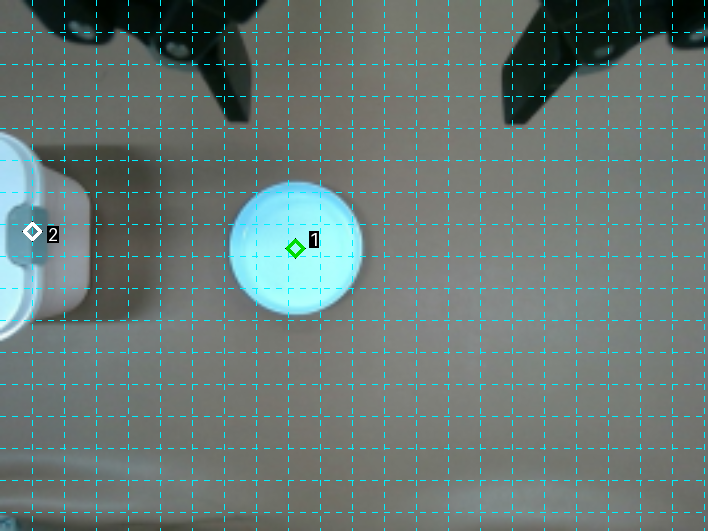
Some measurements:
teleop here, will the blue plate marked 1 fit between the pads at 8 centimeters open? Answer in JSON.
{"answer": false}
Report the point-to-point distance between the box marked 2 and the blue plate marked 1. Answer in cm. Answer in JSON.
{"answer_cm": 30.9}
